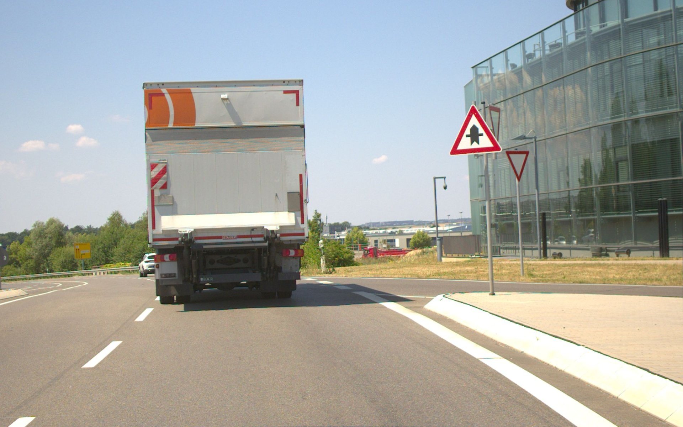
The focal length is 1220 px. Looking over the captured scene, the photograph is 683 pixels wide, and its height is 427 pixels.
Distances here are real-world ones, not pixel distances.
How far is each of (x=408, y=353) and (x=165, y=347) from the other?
3110 millimetres

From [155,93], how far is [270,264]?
3.27 meters

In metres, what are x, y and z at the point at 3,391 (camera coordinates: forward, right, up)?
(10.69, -2.94, -1.59)

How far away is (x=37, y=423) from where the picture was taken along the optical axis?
8.75 metres

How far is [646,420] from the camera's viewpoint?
27.5 ft

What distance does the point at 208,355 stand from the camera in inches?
518

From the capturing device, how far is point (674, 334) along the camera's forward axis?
12.7 metres

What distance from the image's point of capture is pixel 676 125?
135 feet

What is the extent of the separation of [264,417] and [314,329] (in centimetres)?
690

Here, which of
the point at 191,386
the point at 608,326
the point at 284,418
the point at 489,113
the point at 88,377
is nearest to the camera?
the point at 284,418

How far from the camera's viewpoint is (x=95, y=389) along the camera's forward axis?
1060 centimetres

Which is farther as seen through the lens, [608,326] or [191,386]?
[608,326]

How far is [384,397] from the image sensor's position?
9630mm

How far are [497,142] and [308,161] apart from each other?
2974 mm

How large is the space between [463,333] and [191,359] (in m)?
3.70

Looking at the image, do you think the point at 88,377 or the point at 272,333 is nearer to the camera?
the point at 88,377

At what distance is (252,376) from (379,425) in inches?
112

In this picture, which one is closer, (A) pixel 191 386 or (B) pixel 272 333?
(A) pixel 191 386

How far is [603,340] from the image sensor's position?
12.0m

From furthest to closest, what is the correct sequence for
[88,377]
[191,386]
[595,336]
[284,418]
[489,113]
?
[489,113] > [595,336] > [88,377] > [191,386] > [284,418]

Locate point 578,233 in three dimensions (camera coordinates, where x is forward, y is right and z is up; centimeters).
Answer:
(4972, 975, -97)

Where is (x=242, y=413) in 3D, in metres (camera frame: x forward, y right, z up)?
(9.04, -0.72, -1.50)

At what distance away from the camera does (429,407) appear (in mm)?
9039
